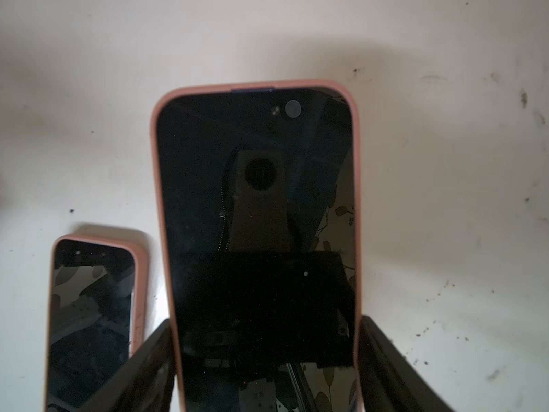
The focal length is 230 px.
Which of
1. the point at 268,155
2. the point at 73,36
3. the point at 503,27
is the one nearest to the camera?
the point at 268,155

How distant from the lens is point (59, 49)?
17.0 centimetres

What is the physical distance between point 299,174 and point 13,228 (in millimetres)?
243

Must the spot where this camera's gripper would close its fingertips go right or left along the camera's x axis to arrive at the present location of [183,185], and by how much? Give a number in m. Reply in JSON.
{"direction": "left", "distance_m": 0.028}

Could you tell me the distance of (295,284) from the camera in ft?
0.29

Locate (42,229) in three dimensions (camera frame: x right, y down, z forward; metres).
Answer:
(-0.186, 0.017, 0.177)

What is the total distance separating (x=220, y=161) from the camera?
8.1 centimetres

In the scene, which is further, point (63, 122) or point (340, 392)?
point (63, 122)

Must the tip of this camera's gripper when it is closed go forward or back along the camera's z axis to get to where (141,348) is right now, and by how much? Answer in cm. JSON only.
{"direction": "back", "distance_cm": 2.2}

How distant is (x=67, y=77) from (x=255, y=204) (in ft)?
0.66

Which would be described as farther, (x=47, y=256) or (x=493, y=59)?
(x=47, y=256)

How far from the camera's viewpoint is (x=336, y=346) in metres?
0.09

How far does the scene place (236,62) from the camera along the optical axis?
0.16 m

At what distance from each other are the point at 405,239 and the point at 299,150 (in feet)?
0.35

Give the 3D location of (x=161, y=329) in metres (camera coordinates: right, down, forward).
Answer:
(-0.041, 0.041, 0.082)

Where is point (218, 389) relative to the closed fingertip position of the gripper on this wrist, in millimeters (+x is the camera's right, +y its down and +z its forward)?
(-17, 19, -4)

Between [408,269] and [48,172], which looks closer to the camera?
[408,269]

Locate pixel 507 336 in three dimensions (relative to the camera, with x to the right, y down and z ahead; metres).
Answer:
(0.139, 0.073, 0.145)

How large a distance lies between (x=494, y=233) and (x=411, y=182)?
55 mm

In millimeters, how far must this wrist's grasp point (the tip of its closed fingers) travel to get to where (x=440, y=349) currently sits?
125

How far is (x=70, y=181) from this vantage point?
17.2 cm

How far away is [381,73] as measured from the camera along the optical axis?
14.8 centimetres

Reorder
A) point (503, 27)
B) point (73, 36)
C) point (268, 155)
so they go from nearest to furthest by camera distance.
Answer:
point (268, 155)
point (503, 27)
point (73, 36)

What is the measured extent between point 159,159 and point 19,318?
0.22m

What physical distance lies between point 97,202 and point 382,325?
0.22m

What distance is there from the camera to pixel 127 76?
165mm

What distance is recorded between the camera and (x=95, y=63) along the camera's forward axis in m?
0.17
